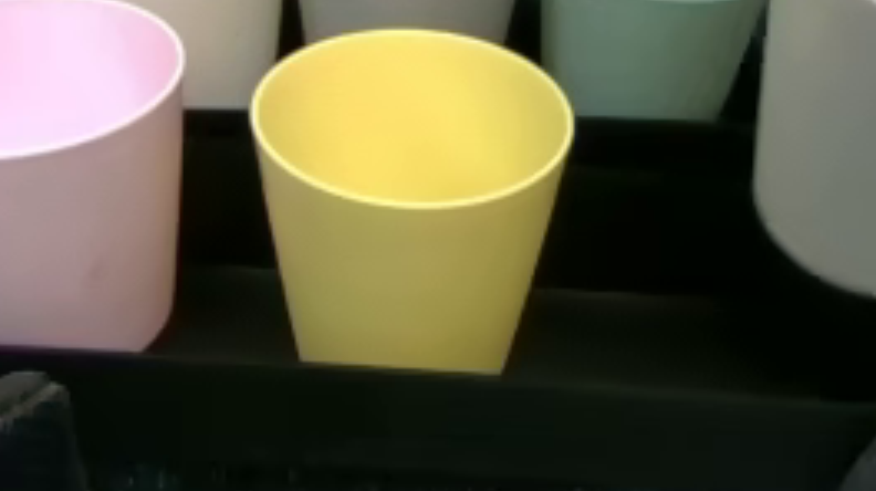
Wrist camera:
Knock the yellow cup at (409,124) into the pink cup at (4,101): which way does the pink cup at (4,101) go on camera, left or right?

left

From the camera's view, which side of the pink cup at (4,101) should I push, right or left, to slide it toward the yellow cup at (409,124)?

left

